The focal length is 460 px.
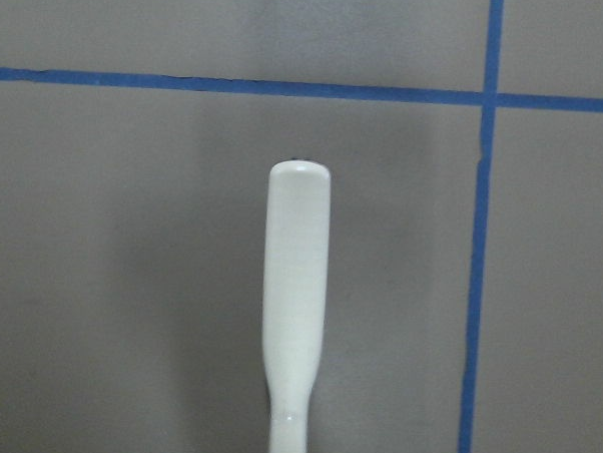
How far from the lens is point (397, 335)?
13.65 inches

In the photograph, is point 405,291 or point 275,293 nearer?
point 275,293

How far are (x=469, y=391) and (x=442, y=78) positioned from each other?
23.2 centimetres

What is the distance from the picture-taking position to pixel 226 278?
349 mm

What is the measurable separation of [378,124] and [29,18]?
27.2cm

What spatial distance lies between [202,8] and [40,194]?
7.34 inches

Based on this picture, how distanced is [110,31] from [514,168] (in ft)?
1.031

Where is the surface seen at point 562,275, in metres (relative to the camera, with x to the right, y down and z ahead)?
(0.192, 0.036, 0.342)

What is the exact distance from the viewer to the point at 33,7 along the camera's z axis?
0.343 meters

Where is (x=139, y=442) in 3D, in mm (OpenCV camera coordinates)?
(-125, 167, 356)

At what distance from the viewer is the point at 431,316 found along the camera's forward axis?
0.346 m

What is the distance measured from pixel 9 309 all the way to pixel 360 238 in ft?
0.905

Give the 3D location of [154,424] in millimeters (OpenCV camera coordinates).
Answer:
(-113, 152, 355)

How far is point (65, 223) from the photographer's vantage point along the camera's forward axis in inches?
13.86

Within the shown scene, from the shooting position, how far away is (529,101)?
1.104ft

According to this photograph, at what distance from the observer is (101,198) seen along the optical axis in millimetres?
349

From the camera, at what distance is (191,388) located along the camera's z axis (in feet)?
1.159

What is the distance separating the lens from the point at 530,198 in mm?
340

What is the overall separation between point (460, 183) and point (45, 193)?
0.312 m

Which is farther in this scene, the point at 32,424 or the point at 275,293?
the point at 32,424
